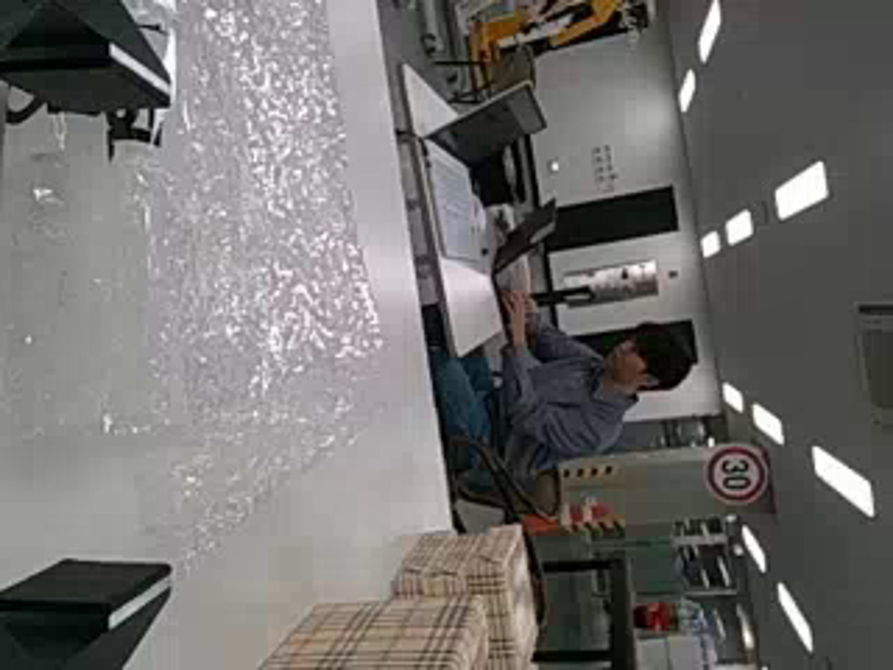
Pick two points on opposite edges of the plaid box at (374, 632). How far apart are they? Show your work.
Real size ~ 10.9 cm
Endpoints: (294, 632), (486, 632)
Apparent size = 486 - 294 = 192 px
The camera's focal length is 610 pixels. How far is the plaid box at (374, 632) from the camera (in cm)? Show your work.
Depth = focal length * real size / apparent size = 610 * 10.9 / 192 = 34.6 cm
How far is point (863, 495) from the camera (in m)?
4.558
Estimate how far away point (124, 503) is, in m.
0.246
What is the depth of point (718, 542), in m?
10.032
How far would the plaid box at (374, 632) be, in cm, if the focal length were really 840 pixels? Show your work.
Depth = focal length * real size / apparent size = 840 * 10.9 / 192 = 47.7 cm
